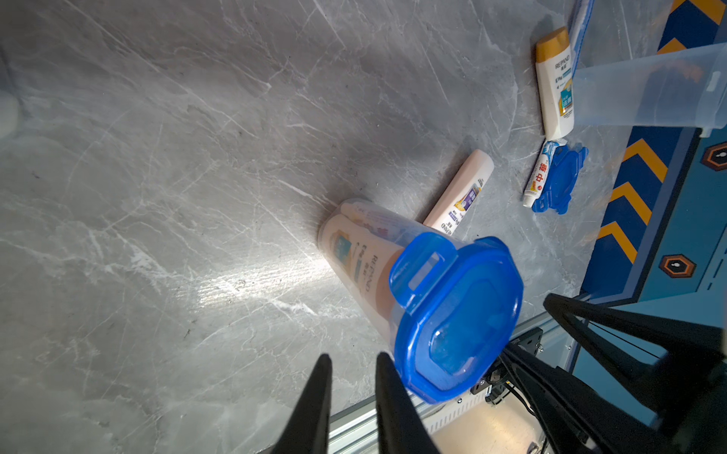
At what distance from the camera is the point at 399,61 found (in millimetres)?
232

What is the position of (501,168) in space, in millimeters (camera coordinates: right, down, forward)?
(196, -69, 340)

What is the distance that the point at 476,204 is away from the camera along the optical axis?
33.6cm

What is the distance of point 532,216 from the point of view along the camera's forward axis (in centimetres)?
40.7

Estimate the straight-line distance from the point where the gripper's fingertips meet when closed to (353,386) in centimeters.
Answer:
27.0

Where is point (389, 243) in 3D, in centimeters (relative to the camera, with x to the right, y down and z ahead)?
(2.0, 1.1, 14.6)

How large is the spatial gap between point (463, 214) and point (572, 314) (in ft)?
0.437

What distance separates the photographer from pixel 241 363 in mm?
242

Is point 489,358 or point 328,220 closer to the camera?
point 489,358

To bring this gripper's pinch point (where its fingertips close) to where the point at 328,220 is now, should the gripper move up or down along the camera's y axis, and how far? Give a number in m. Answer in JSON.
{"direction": "up", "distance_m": 0.053}

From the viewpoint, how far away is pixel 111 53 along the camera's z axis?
0.488ft

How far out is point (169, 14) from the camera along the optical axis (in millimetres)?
155

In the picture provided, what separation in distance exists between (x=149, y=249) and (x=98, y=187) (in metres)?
0.047

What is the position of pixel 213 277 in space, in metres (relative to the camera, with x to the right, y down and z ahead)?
(-0.116, 0.042, 0.209)

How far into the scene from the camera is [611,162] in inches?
19.06

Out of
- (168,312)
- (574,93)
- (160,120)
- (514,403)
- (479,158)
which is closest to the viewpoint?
(160,120)

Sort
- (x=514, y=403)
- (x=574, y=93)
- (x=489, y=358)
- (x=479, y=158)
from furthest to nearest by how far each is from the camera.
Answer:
(x=514, y=403)
(x=574, y=93)
(x=479, y=158)
(x=489, y=358)

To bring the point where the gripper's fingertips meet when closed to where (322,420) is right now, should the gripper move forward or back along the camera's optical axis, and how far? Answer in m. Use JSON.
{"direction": "back", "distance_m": 0.027}

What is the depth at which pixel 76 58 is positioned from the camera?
0.143 meters

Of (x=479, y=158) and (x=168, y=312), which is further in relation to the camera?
(x=479, y=158)

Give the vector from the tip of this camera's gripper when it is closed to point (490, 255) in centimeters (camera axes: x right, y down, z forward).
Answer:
(6.5, -3.6, 2.8)

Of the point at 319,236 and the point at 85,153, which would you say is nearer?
the point at 85,153

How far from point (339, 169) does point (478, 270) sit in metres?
0.149

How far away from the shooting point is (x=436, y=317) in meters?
0.120

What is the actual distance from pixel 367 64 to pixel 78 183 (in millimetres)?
219

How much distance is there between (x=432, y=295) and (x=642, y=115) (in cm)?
37.4

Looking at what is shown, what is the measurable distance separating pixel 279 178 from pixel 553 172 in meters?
0.398
